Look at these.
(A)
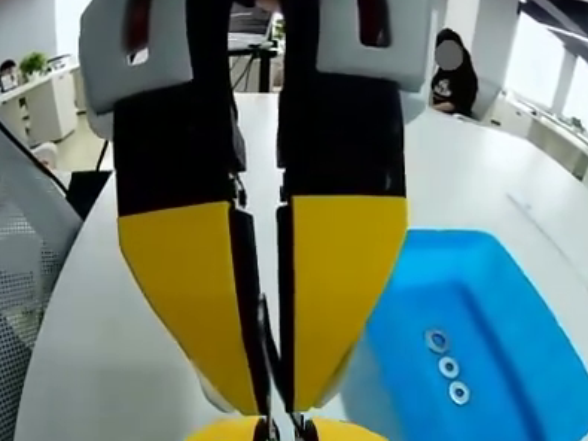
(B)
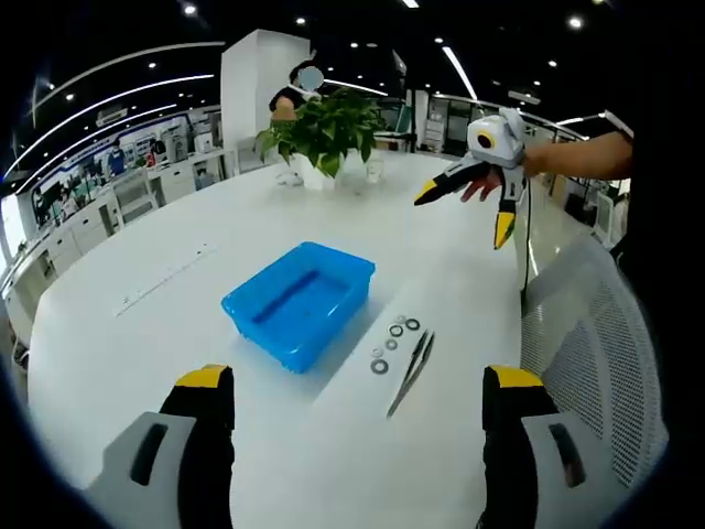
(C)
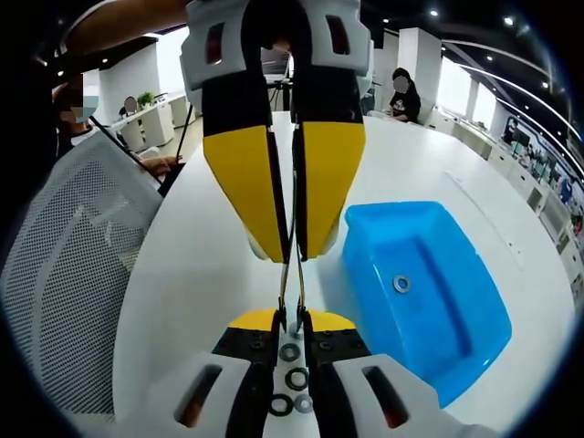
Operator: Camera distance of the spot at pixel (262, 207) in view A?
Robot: 12 in
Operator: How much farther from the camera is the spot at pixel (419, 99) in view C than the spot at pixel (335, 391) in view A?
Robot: 54 in
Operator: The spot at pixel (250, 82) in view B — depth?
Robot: 84 in
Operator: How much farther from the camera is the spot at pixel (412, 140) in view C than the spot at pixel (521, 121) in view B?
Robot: 11 in
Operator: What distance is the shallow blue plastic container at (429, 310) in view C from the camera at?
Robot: 5 in
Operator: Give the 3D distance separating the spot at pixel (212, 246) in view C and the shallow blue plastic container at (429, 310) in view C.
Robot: 9 in
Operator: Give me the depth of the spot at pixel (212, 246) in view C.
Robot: 7 in
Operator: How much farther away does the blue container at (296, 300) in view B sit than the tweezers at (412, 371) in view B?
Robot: 3 in
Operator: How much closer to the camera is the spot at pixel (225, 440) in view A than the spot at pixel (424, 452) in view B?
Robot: 3 in
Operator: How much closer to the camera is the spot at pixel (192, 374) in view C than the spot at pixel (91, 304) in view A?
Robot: 6 in
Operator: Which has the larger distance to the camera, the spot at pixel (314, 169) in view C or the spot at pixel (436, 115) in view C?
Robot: The spot at pixel (436, 115) in view C
